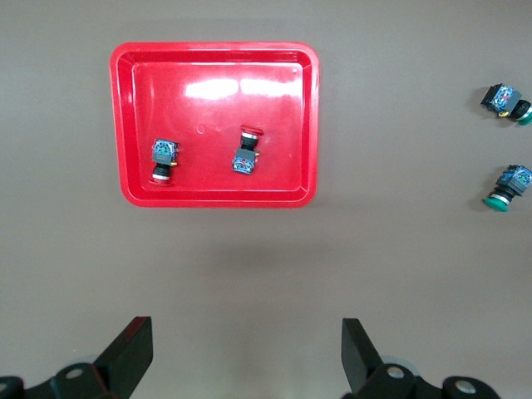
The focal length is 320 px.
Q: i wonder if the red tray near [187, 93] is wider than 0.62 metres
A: No.
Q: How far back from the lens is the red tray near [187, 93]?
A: The red tray near [187, 93] sits 541 millimetres from the camera.
